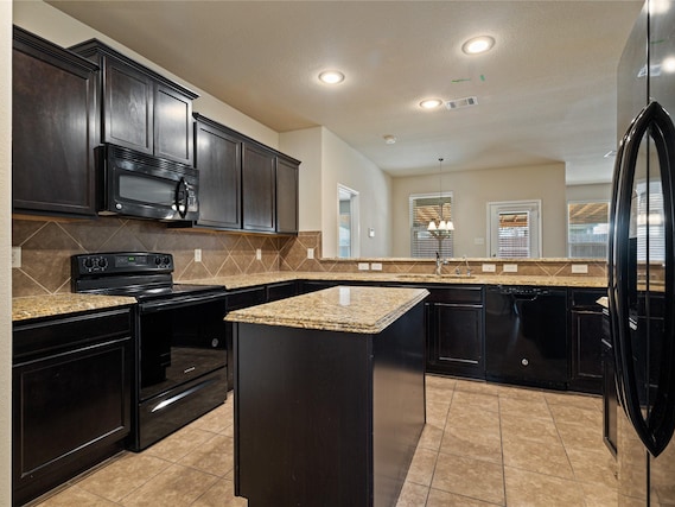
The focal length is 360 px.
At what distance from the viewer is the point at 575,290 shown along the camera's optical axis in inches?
114

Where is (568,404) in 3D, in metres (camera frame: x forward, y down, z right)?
(2.70, 1.13, 1.73)

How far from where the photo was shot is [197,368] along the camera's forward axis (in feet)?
8.01

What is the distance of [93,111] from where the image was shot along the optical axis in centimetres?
204

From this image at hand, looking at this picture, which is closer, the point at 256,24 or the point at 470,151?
the point at 256,24

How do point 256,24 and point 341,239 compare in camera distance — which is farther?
point 341,239

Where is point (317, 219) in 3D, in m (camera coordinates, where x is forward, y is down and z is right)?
(4.32, -0.41, -0.24)

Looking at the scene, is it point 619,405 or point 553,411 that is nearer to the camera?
point 619,405

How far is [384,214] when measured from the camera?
680cm

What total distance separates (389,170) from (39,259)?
5.49m

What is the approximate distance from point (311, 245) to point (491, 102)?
2445 millimetres

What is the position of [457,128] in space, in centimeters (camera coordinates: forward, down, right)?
(440, -152, 146)

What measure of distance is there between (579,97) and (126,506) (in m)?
4.61

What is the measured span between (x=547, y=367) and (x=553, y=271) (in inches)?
40.3

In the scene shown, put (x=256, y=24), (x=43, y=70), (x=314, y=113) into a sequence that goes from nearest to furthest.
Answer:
1. (x=43, y=70)
2. (x=256, y=24)
3. (x=314, y=113)

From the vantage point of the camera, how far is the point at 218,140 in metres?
3.12

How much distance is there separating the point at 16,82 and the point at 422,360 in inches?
99.5

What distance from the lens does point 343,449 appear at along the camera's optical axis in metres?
1.27

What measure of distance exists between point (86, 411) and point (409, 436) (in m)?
1.63

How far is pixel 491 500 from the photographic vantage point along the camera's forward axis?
5.40ft

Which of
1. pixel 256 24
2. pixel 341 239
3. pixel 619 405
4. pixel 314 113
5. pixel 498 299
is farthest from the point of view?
pixel 341 239

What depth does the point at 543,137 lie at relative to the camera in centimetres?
469

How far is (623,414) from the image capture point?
114cm
